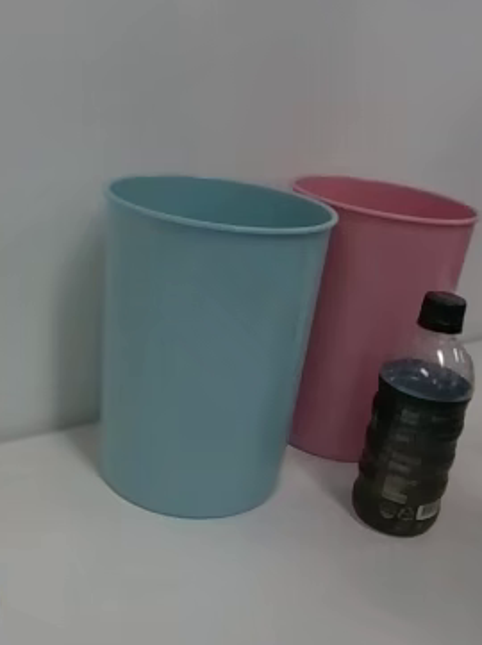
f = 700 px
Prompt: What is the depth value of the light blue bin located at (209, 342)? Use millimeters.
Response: 444

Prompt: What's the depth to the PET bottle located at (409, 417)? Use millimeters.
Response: 470

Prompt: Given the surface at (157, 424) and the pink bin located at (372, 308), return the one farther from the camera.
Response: pink bin located at (372, 308)

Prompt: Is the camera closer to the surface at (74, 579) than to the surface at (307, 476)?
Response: Yes.

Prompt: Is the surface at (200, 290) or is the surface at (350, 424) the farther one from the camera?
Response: surface at (350, 424)

